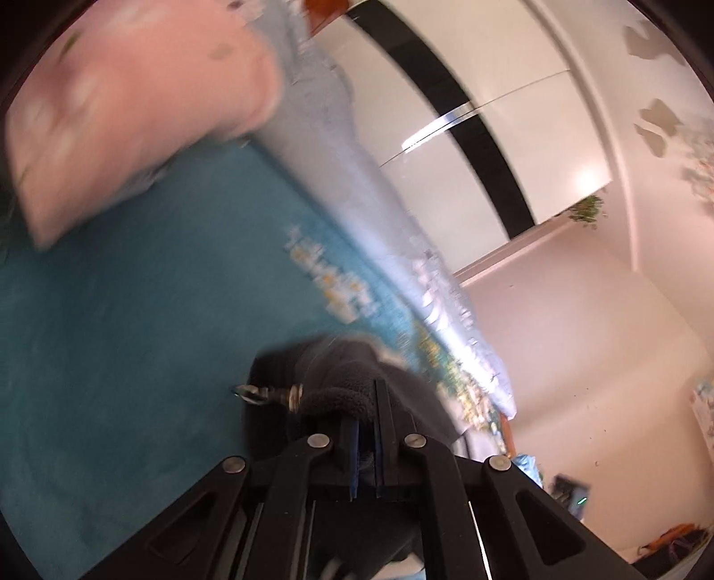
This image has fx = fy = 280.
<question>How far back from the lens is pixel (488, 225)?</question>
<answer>185.4cm</answer>
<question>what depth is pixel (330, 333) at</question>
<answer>37.4cm</answer>
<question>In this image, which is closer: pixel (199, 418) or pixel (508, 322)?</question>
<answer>pixel (199, 418)</answer>
